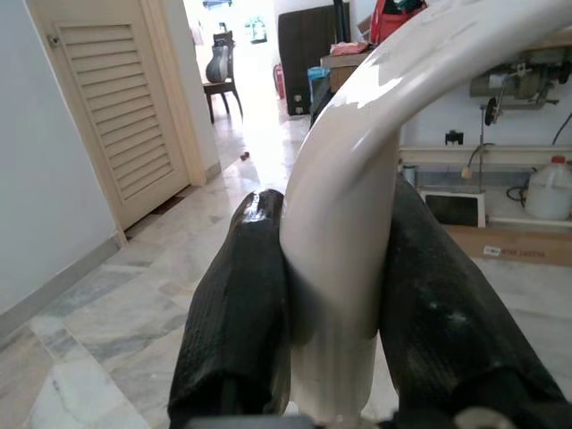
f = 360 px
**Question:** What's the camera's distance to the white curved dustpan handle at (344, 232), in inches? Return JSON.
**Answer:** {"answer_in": 2.4}

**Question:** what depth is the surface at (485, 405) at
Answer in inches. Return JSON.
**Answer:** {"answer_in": 2.7}

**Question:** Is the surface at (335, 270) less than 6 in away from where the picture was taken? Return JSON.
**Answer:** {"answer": true}

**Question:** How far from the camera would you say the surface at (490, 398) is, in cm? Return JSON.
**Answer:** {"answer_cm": 6.8}

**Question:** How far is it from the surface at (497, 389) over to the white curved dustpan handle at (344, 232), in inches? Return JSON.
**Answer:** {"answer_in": 1.7}

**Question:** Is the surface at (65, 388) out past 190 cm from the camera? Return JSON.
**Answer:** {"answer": false}

